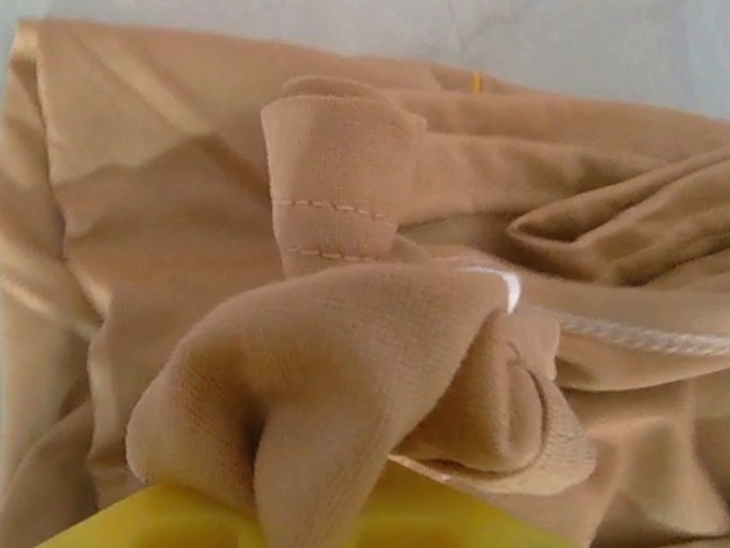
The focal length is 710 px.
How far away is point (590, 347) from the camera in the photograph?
13.3 centimetres

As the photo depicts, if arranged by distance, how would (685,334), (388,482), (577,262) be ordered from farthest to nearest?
(577,262), (685,334), (388,482)

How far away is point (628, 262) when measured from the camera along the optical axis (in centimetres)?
15.3

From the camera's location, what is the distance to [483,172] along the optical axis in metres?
0.152

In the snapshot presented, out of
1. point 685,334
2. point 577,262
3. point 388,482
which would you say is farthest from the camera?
point 577,262

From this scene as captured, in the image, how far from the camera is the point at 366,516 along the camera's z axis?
0.242ft

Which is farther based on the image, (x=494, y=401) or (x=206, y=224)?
(x=206, y=224)

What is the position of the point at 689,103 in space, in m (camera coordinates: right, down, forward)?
(0.118, -0.063, 0.266)

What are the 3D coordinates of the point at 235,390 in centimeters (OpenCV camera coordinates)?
(-1.3, 1.2, 7.3)

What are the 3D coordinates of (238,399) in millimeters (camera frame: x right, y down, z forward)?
(-13, 13, 74)

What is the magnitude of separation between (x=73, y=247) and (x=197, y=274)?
0.094ft

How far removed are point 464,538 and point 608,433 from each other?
3.53 inches

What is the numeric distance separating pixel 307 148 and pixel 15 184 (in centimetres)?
8.8

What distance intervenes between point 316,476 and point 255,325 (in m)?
0.016

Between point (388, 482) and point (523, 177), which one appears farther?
point (523, 177)

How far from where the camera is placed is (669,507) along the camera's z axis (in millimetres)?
155

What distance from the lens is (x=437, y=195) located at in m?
0.147

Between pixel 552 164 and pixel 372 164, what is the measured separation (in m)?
0.068

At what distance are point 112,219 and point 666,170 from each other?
4.89 inches

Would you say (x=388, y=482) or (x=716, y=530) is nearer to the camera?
(x=388, y=482)

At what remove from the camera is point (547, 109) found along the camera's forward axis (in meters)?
0.163

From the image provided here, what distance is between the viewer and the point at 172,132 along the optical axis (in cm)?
16.3

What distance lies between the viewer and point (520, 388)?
0.086 meters
